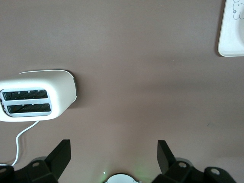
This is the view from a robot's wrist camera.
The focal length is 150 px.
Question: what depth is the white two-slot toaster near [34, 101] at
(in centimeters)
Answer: 43.4

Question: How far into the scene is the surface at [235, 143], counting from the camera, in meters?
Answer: 0.653

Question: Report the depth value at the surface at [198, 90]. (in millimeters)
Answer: 577

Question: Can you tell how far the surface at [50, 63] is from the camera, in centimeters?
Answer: 54.5

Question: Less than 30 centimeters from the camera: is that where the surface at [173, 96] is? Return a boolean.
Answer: False

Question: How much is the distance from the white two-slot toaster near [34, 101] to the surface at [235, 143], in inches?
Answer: 32.3

